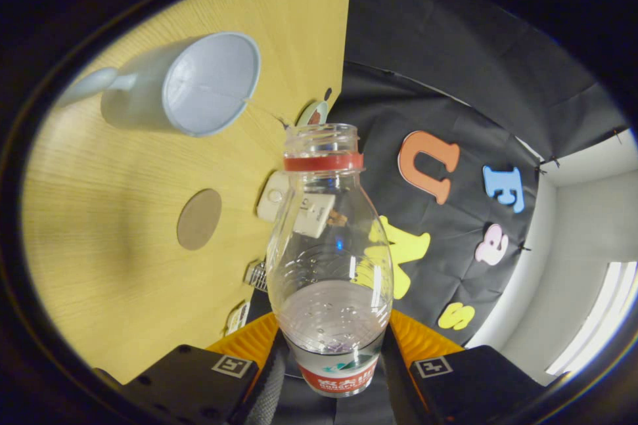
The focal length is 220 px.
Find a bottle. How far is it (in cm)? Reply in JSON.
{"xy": [330, 265], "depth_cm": 8.4}
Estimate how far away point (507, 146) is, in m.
0.89
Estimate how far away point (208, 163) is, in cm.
28.7
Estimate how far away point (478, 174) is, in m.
0.89
